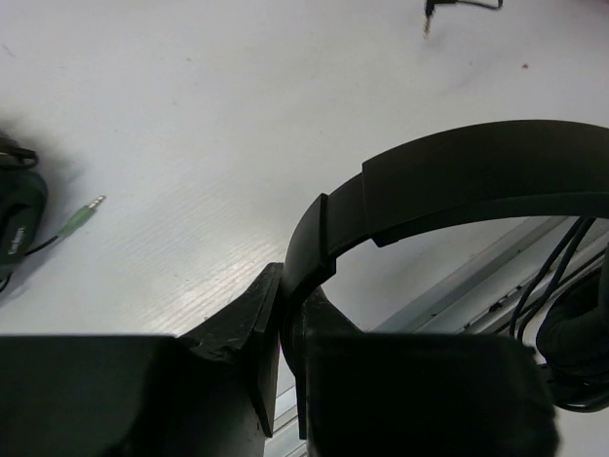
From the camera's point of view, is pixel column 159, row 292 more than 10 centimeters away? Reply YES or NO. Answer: YES
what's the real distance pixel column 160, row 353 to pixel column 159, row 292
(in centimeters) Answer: around 30.3 centimeters
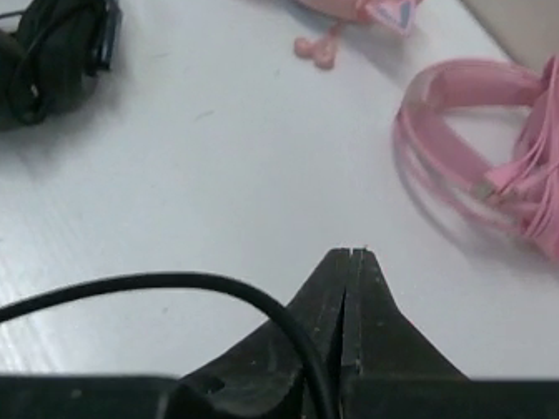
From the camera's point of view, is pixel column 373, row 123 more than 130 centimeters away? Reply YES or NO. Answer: NO
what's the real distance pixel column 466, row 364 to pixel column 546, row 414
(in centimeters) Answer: around 45.9 centimeters
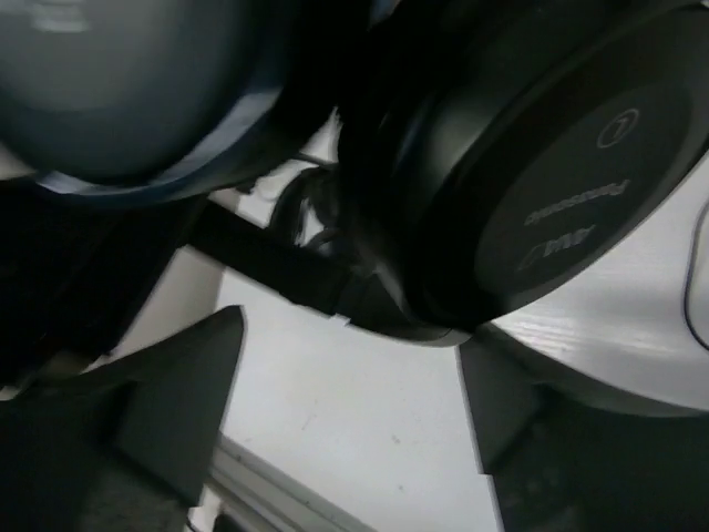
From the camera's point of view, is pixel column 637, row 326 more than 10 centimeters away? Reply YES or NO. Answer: YES
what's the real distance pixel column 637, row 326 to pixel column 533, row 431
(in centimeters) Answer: around 25.9 centimeters
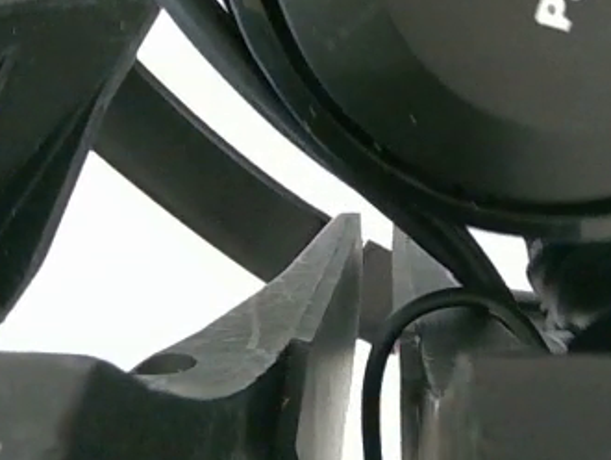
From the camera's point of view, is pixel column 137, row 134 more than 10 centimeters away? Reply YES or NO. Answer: YES
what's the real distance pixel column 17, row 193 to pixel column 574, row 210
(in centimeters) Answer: around 10.9 centimeters
